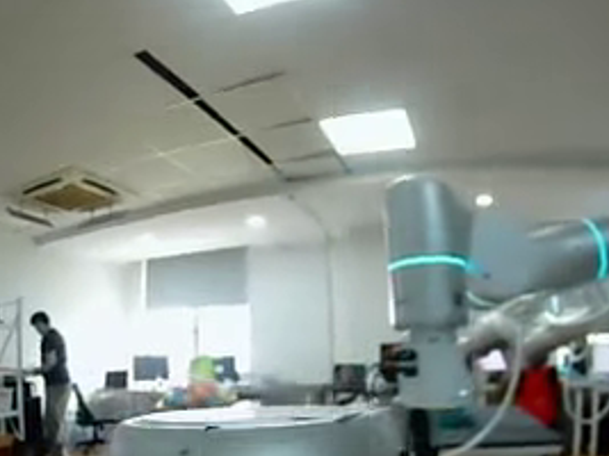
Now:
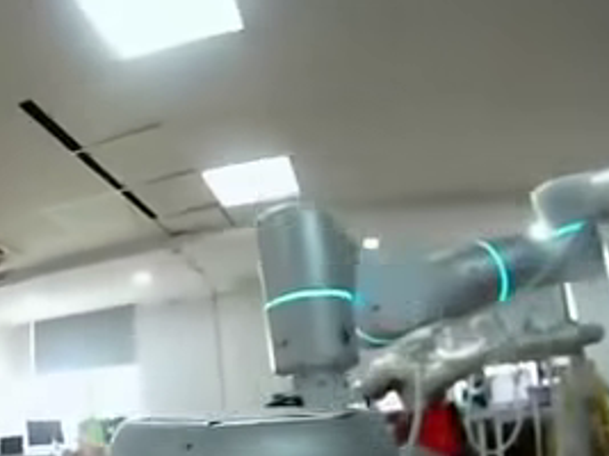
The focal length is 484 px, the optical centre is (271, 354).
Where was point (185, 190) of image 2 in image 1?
[302, 137]
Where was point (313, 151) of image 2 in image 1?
[431, 105]
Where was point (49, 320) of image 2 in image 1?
[161, 259]
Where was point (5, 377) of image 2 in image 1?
[116, 312]
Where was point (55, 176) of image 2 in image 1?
[171, 122]
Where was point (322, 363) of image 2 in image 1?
[435, 322]
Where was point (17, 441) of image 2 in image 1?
[122, 375]
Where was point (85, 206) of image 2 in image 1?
[201, 150]
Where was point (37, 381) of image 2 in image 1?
[147, 317]
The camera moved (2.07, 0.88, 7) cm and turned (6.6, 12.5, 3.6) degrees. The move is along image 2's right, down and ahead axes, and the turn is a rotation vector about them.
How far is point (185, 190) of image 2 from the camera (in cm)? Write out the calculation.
Same point in image 1: (302, 137)
Lens distortion: too large to triangulate
Depth ≈ 335.2 cm
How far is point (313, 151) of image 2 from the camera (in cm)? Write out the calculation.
Same point in image 1: (431, 105)
Lens distortion: too large to triangulate
Depth ≈ 297.1 cm
